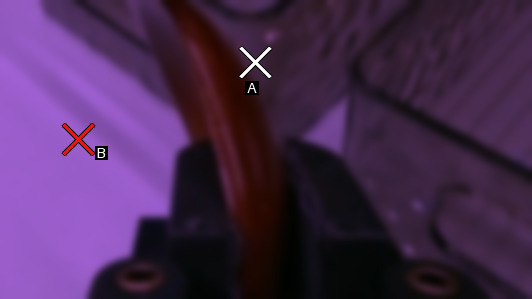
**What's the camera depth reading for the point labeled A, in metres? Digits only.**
0.176

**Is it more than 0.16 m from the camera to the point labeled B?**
Yes

